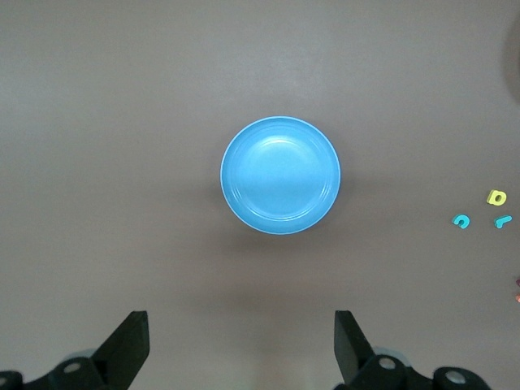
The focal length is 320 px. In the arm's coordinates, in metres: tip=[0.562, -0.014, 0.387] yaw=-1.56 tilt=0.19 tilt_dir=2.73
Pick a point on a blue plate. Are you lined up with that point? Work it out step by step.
Blue plate: at (280, 164)
Going straight down, the gripper lands at: (274, 175)
Offset right in the picture ≈ 0.010 m
Offset up in the picture ≈ 0.019 m
Picture right, in the arm's axes = (cos(yaw), sin(yaw)) = (cos(-1.56), sin(-1.56)) = (0.011, -1.000)
Picture up, in the arm's axes = (-sin(yaw), cos(yaw)) = (1.000, 0.011)
Move = offset right * picture right + offset up * picture up = 0.010 * (0.011, -1.000) + 0.019 * (1.000, 0.011) = (0.019, -0.010) m
Goal = tip + move = (0.562, -0.014) + (0.019, -0.010) = (0.581, -0.024) m
Length of the move = sqrt(0.019^2 + (-0.010)^2) = 0.021 m
Lined up (within 0.02 m)? 0.021 >= 0.02, so no
